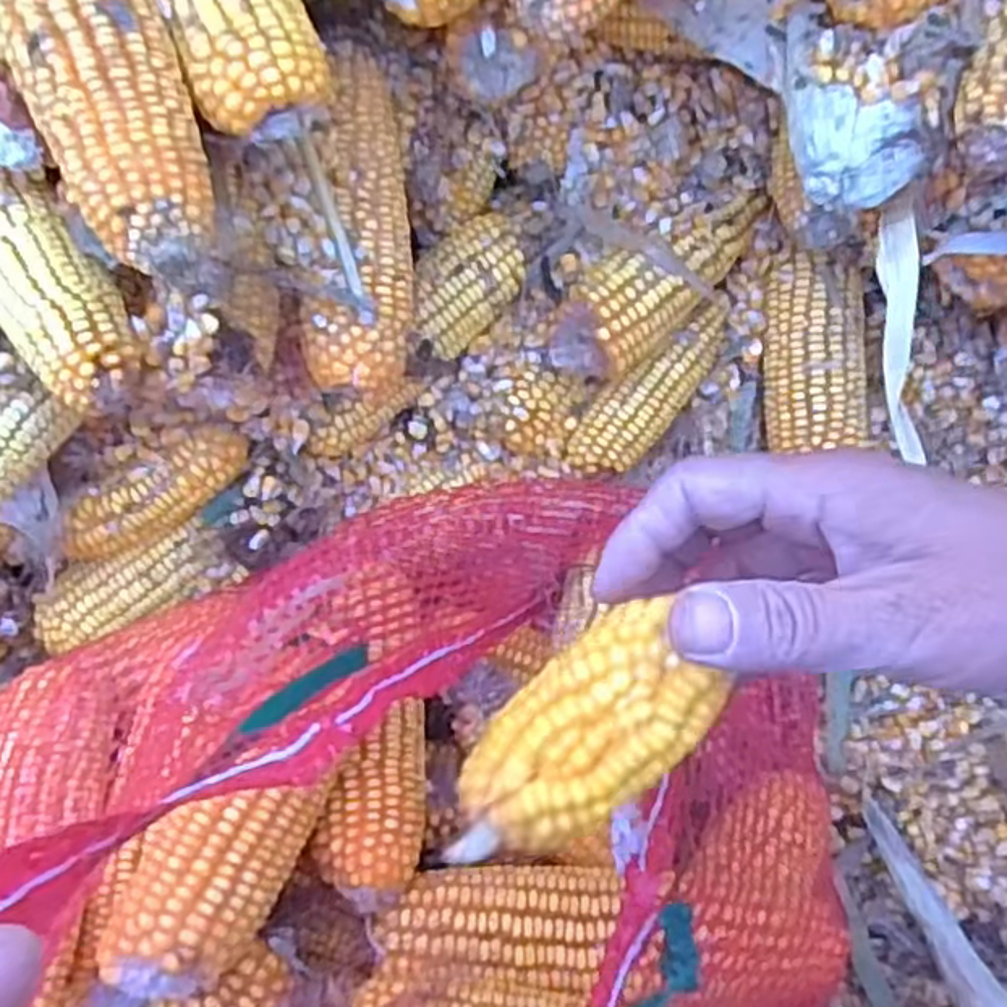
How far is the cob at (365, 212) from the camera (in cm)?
42.2
